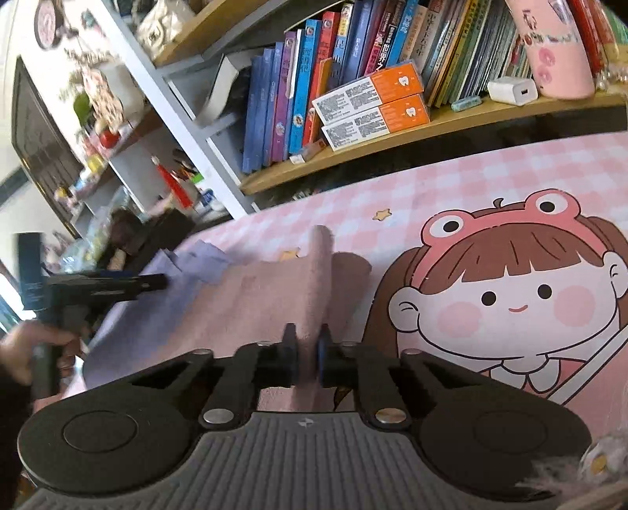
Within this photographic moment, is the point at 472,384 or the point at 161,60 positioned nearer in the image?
the point at 472,384

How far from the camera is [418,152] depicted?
0.375 m

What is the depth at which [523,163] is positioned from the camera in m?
0.220

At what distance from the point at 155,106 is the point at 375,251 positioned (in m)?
0.441

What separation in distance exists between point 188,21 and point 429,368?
1.692 feet

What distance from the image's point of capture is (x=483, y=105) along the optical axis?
271 mm

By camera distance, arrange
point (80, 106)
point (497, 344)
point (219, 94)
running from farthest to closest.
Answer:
point (80, 106)
point (219, 94)
point (497, 344)

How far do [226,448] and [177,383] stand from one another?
27mm

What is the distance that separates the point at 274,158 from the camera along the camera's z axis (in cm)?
51.0

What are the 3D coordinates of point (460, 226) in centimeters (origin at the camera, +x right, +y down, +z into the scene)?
(12.6, -2.8, 21.0)

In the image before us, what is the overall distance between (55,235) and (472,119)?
2.840 metres

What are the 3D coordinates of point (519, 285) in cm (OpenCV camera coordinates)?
(13.2, 1.5, 14.2)

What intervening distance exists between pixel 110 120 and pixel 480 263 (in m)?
0.696

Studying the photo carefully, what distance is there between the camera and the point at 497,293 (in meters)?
0.149

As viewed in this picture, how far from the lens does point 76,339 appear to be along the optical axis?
24.0cm

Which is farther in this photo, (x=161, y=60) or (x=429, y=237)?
(x=161, y=60)

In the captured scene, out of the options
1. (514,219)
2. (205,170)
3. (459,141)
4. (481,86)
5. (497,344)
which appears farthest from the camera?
(205,170)

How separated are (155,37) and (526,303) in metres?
0.575

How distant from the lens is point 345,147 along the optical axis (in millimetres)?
385

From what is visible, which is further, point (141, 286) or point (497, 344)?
point (141, 286)

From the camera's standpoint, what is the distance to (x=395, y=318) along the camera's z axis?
0.181 metres

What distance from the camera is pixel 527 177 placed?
204mm

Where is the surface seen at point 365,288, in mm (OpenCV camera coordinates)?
(47, 21, 218)
